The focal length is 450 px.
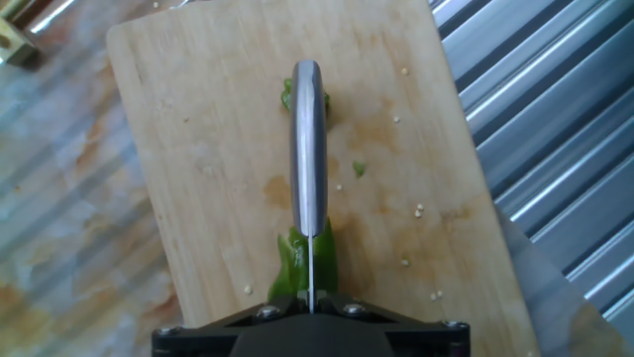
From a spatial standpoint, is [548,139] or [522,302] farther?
[548,139]

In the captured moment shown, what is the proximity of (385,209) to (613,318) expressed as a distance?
19.2cm

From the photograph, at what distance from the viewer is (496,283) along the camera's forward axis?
1.046ft

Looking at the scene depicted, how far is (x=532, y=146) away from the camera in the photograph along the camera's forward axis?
34.1cm

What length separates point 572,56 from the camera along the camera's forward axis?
0.343m

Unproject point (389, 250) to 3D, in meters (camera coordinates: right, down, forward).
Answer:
(0.050, 0.054, 0.321)

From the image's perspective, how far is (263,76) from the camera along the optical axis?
32.8 cm

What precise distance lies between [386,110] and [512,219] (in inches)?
4.99

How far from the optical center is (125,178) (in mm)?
345

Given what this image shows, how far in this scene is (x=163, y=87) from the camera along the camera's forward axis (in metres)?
0.330

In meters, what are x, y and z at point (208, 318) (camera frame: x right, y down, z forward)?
(-0.080, 0.104, 0.324)

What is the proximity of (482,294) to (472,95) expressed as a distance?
147mm

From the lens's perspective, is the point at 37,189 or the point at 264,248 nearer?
the point at 264,248

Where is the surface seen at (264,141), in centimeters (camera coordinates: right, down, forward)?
(-4.1, -2.4, 32.6)

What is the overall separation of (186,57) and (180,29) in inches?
0.83

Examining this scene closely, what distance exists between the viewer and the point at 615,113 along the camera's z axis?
34.1 cm

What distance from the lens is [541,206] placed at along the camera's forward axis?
339 millimetres

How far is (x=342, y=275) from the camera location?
32.1 cm

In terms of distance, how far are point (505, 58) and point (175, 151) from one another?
258 millimetres

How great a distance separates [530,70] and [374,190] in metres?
0.152

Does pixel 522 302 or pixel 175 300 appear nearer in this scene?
pixel 522 302
